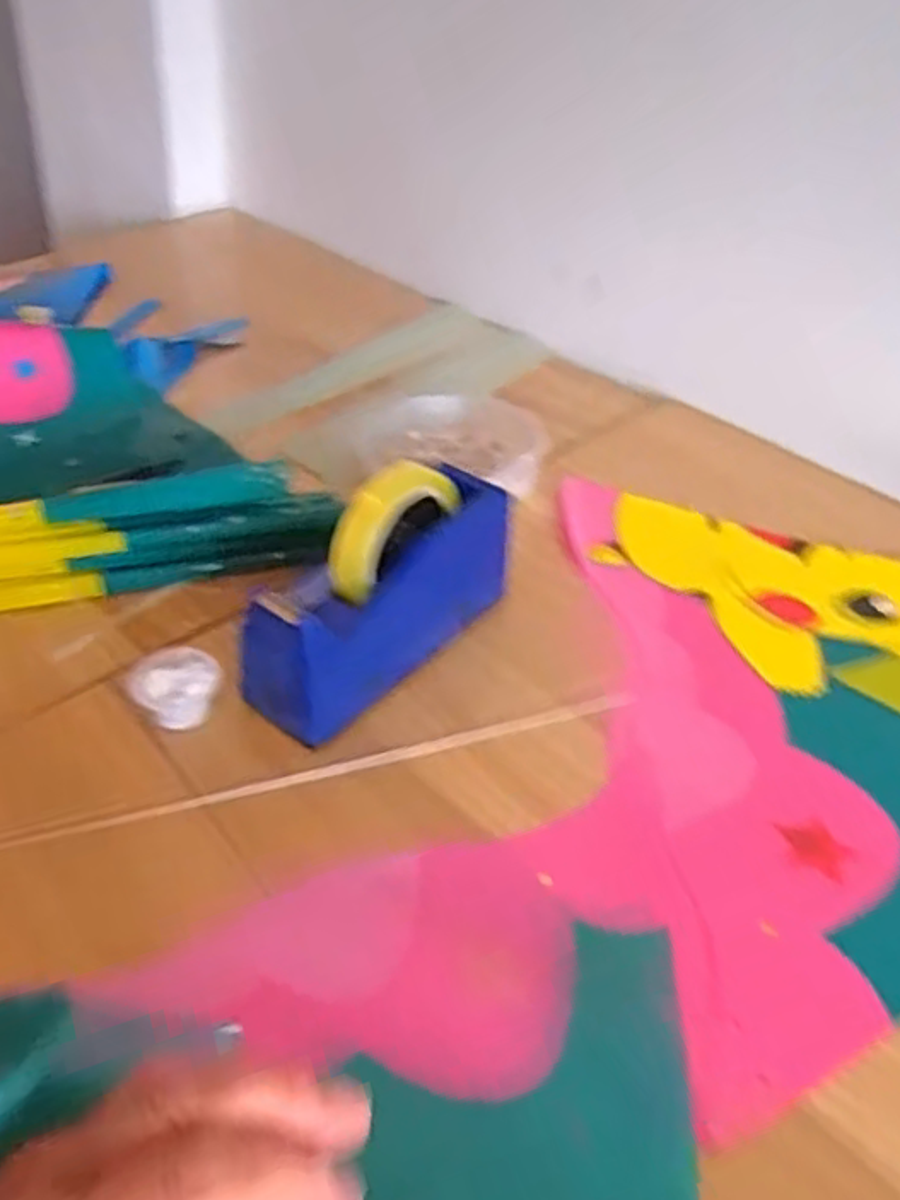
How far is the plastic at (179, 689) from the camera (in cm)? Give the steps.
Edge pixels: (123, 684), (222, 684)
Physical size ≈ 6.2 cm
Size in pixels = 222 - 123 = 99 px
Focal length ≈ 960 px
Depth = focal length × physical size / size in pixels = 960 × 6.2 / 99 = 60.1 cm
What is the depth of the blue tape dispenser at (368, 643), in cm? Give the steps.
Edge pixels: (247, 704), (507, 492)
Physical size ≈ 21.3 cm
Size in pixels = √((507 - 247)² + (704 - 492)²) = 335 px
Depth = focal length × physical size / size in pixels = 960 × 21.3 / 335 = 61.0 cm
